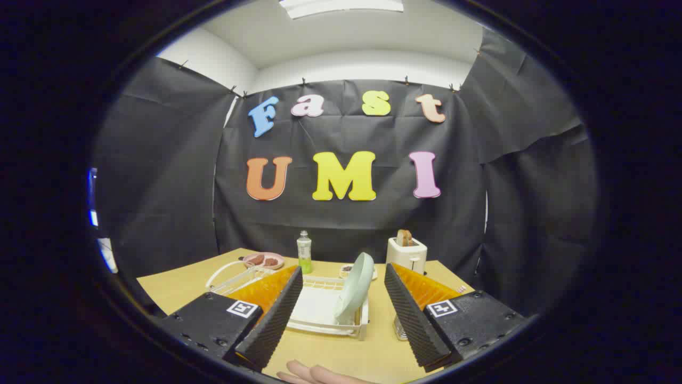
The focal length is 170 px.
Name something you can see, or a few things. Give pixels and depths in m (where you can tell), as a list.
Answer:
- upright plate (356,288)
- dish rack (319,314): 0.346 m

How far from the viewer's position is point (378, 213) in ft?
3.087

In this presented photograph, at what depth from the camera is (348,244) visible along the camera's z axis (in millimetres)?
934

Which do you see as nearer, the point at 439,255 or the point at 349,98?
the point at 439,255

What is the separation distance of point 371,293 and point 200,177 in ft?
4.011

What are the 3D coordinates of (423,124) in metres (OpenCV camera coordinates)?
(0.517, -0.547, 0.969)

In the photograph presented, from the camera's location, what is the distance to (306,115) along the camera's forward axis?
3.398ft

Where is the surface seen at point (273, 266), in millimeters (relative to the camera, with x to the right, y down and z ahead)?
(-334, 373, 681)

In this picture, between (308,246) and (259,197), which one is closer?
(308,246)

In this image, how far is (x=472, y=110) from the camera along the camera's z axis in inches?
32.06

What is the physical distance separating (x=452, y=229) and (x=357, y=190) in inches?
25.34

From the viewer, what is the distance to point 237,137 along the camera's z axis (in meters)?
0.995

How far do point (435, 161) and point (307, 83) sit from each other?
116.8cm

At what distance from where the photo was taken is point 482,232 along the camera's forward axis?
0.819 m

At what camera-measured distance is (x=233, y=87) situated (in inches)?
35.89

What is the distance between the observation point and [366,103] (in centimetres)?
102.8

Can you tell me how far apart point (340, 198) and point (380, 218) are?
0.264 m

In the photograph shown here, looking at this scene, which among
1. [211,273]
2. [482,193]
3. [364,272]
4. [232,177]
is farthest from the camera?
[232,177]
